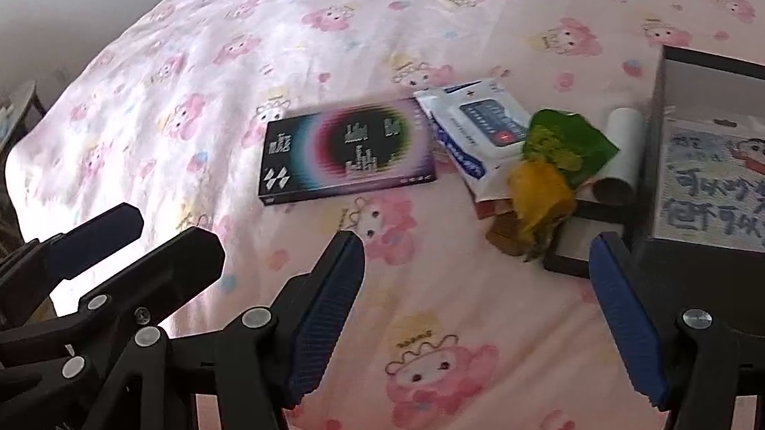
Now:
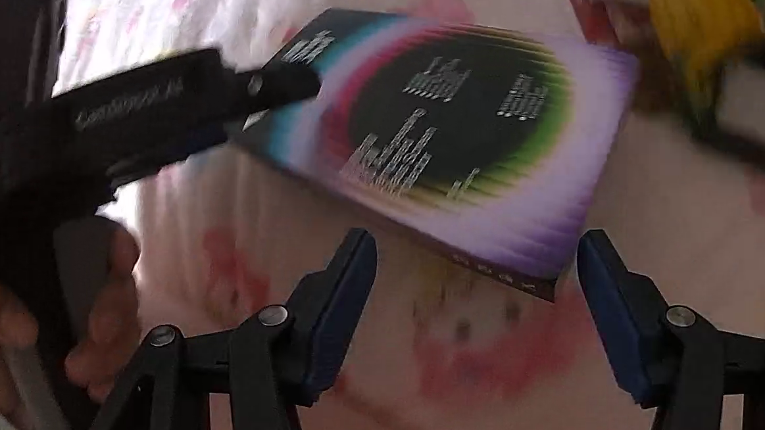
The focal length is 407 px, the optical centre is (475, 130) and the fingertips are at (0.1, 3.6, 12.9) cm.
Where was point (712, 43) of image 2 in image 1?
[539, 216]
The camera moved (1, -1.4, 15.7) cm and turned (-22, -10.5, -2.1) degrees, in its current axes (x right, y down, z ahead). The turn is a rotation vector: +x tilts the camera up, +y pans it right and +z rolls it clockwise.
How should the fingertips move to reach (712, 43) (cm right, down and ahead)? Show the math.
Same point in image 1: (539, 216)
Lens distortion: too large to triangulate
Depth ≈ 14.9 cm
Right of the camera ≈ 10.1 cm
Down from the camera ≈ -3.7 cm
From the fingertips = (right, down, depth) − fingertips = (10.1, -3.7, 14.9) − (0.1, 3.6, 12.9) = (10.0, -7.3, 2.0) cm
Is that point where the fingertips would close? no
